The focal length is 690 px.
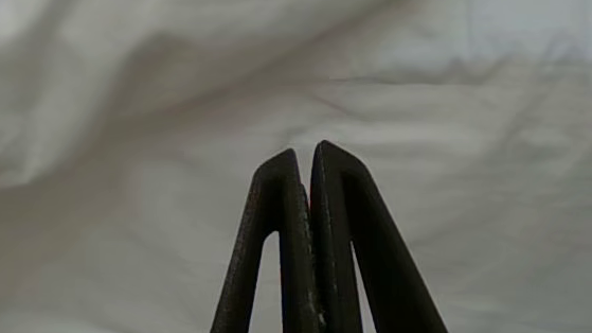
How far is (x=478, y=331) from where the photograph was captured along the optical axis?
1.553ft

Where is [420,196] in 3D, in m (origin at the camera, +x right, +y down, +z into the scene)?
(0.072, 0.018, 0.407)

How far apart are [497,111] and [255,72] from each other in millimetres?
132

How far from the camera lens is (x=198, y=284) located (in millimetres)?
425

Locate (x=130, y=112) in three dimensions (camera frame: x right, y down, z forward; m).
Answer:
(-0.086, -0.027, 0.352)

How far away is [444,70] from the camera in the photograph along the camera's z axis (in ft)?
1.21

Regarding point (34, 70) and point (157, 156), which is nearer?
point (34, 70)

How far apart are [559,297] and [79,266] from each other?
1.032 feet

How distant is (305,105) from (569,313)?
0.780ft

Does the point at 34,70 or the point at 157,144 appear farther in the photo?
the point at 157,144

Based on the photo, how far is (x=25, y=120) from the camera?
0.31 metres

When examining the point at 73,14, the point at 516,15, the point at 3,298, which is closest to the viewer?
the point at 73,14

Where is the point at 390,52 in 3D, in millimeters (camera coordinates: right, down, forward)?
(48, -59, 365)

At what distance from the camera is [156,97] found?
34.9 centimetres

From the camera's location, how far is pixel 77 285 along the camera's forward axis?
45.0 centimetres

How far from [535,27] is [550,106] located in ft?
0.14

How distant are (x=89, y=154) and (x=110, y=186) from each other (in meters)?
0.02

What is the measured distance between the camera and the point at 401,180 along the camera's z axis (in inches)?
15.80

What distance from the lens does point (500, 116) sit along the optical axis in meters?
0.38

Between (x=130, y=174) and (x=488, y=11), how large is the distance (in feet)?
0.69

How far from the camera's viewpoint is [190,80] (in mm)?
350

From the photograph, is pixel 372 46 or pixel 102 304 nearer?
pixel 372 46

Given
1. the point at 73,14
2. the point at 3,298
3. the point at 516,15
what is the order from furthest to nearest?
the point at 3,298 > the point at 516,15 > the point at 73,14
